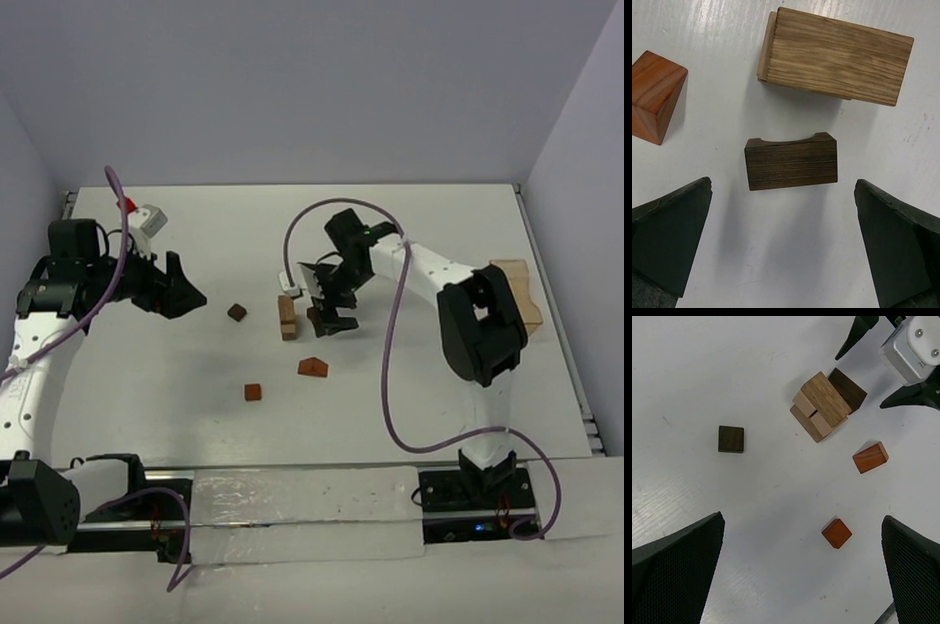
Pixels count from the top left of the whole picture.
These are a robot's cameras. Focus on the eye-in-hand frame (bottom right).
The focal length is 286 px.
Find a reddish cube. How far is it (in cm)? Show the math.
Location: (837, 532)
Opposite edges: (827, 523), (845, 542)
Size in the image = sqrt((845 - 827)^2 + (542 - 523)^2) = 26 px
Actual size ≈ 3.4 cm
Depth = focal length * actual size / size in the image = 286 * 3.4 / 26 = 37.4 cm
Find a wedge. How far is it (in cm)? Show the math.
Location: (870, 457)
Opposite edges: (856, 464), (885, 450)
Size in the image = sqrt((885 - 856)^2 + (464 - 450)^2) = 32 px
Actual size ≈ 4.6 cm
Depth = focal length * actual size / size in the image = 286 * 4.6 / 32 = 41.1 cm
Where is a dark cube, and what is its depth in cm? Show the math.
Location: (730, 439)
Opposite edges: (730, 452), (731, 426)
Size in the image = sqrt((731 - 730)^2 + (452 - 426)^2) = 26 px
Actual size ≈ 3.2 cm
Depth = focal length * actual size / size in the image = 286 * 3.2 / 26 = 35.2 cm
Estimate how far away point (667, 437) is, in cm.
33.5
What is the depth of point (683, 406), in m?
0.34
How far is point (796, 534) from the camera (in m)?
0.38
